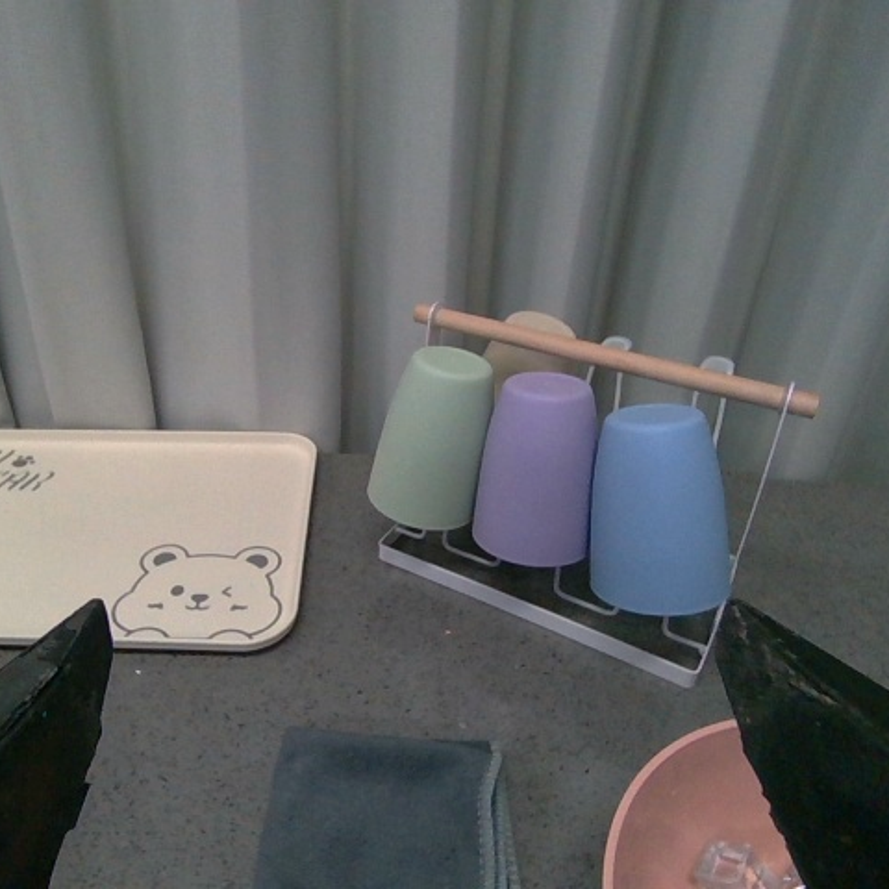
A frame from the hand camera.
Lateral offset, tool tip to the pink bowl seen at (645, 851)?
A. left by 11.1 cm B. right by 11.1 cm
B. right by 11.1 cm

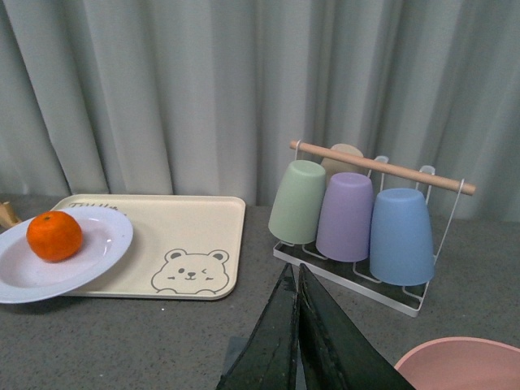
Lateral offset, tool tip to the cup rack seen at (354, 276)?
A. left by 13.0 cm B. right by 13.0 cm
B. right by 13.0 cm

